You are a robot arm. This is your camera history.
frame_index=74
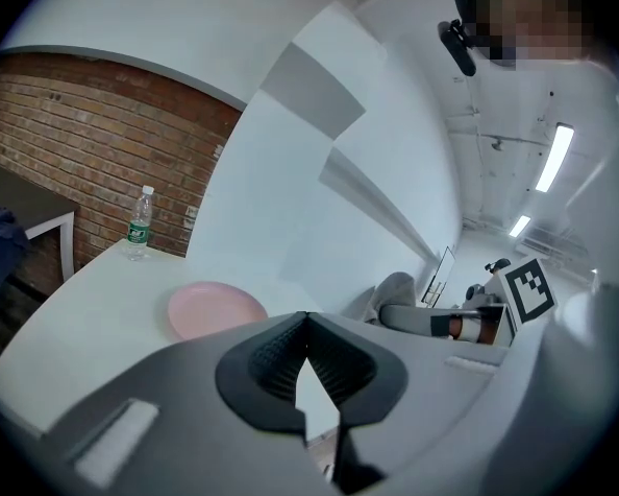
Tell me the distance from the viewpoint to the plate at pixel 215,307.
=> 38.0 cm
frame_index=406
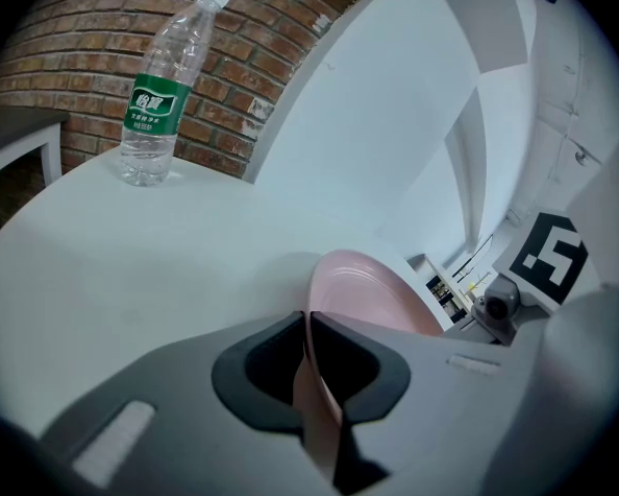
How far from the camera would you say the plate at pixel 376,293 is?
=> 21.6 cm
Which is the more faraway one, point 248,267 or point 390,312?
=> point 390,312
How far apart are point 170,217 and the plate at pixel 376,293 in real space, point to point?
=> 27.1 cm
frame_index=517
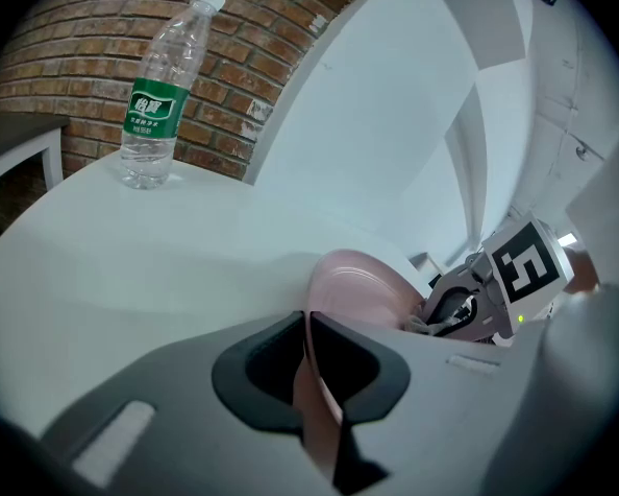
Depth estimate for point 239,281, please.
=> 13.0 cm
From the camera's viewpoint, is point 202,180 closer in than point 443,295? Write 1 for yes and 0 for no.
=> 0
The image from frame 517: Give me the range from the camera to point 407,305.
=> 21.5 cm
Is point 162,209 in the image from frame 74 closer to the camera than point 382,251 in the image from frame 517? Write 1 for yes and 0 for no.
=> 0
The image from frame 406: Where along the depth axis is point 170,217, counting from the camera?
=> 12.4 cm
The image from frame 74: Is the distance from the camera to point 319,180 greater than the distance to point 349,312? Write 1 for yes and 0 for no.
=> 0
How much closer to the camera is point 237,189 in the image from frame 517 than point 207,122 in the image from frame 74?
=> 26.2 cm
